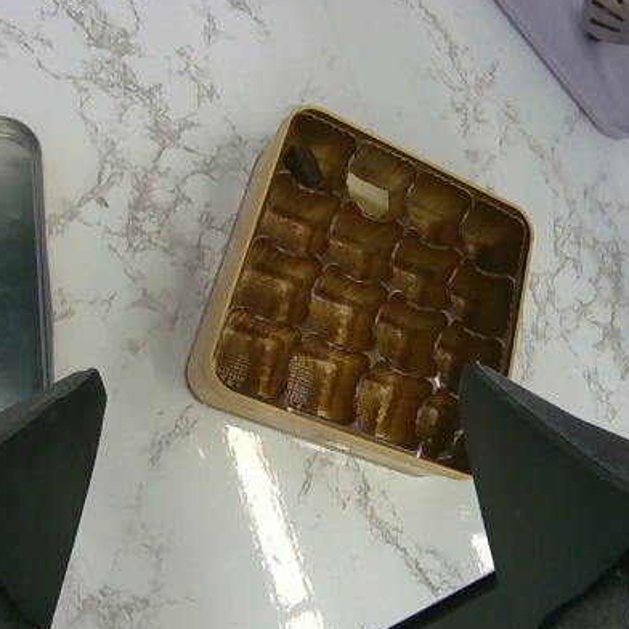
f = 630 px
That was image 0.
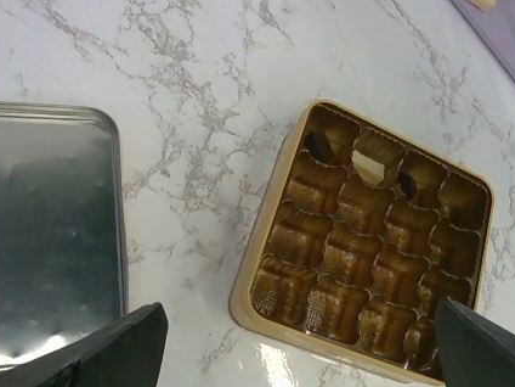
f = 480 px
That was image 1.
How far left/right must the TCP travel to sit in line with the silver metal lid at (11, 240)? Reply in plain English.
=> That's 7.7 inches left.
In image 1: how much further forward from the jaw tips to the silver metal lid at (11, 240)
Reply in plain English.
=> 5.2 inches.
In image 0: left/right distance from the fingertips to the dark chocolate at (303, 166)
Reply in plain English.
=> Roughly 0.6 inches right.
